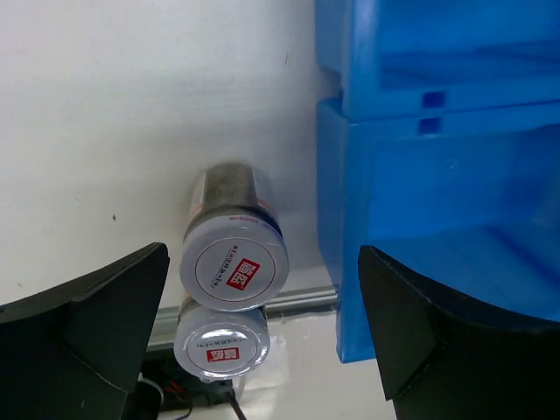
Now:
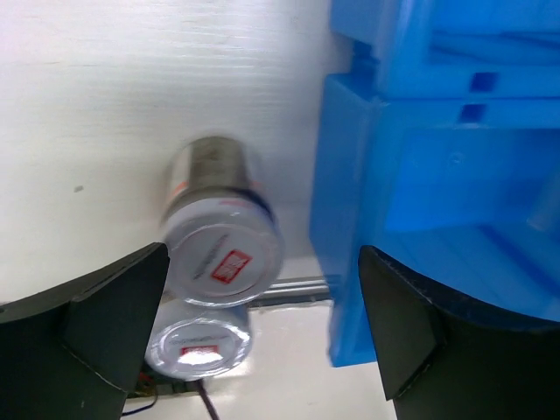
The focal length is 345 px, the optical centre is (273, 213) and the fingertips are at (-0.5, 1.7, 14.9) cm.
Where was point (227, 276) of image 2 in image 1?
[240, 283]
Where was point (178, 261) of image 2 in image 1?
[199, 271]
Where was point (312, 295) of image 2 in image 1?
[330, 305]
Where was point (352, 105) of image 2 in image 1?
[335, 126]
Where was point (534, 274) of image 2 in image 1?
[537, 269]
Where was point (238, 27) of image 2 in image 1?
[240, 69]
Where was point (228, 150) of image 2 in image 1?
[238, 174]
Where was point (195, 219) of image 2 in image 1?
[210, 234]
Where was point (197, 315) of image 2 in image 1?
[218, 319]
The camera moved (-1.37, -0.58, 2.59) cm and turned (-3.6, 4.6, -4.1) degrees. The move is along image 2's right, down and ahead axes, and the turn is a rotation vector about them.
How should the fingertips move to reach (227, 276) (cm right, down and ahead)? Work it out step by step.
Same point in image 1: (240, 283)
Lens distortion: small
Without the rotation = (240, 283) rotated by (3.6, -4.6, 4.1) degrees = (208, 258)
Parallax in x = 208 - 227 = -19 px
Pixels from centre = 208 - 273 = -65 px
Depth = (focal length × move right - pixels from centre × move ahead) / parallax = (345 × (-1.37) - (-65) × 2.59) / (-19) = (-472.65 - (-168.35)) / (-19) = -304.3 / (-19) = 16.0 cm
Right of the camera = (x - centre x) × depth / focal length = (227 - 273) × 16.0 / 345 = -2.1 cm
Down from the camera = (y - centre y) × depth / focal length = (276 - 213) × 16.0 / 345 = 2.9 cm
From the fingertips = (right, down, depth) - fingertips = (-2.1, 2.9, 16.0) - (-0.5, 1.7, 14.9) = (-1.6, 1.2, 1.1) cm
Between the fingers? maybe
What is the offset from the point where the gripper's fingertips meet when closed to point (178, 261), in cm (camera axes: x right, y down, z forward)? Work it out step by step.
Same point in image 1: (199, 271)
Lens distortion: small
Without the rotation = (199, 271) rotated by (3.6, -4.6, 4.1) degrees = (167, 243)
Parallax in y = 243 - 261 = -18 px
Pixels from centre = 243 - 213 = 30 px
Depth = (focal length × move down - pixels from centre × move ahead) / parallax = (345 × (-0.58) - 30 × 2.59) / (-18) = (-200.1 - 77.7) / (-18) = -277.8 / (-18) = 15.4 cm
Right of the camera = (x - centre x) × depth / focal length = (178 - 273) × 15.4 / 345 = -4.2 cm
Down from the camera = (y - centre y) × depth / focal length = (261 - 213) × 15.4 / 345 = 2.1 cm
From the fingertips = (right, down, depth) - fingertips = (-4.2, 2.1, 15.4) - (-0.5, 1.7, 14.9) = (-3.7, 0.4, 0.5) cm
Between the fingers? maybe
